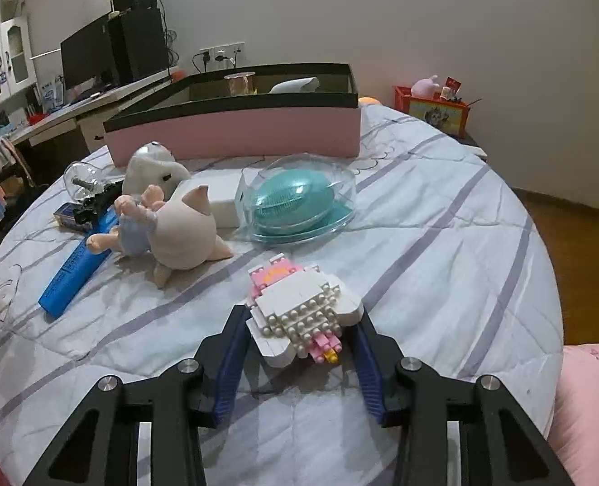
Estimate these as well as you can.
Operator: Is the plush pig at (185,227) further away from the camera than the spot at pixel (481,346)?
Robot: yes
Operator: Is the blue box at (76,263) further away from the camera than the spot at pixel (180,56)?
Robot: no
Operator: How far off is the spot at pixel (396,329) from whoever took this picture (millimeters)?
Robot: 113 mm
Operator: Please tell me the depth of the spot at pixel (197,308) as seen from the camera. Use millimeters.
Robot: 129 mm
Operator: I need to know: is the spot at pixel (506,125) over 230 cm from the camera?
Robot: no
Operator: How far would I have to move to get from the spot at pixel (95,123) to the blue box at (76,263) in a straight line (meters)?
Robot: 1.146 m
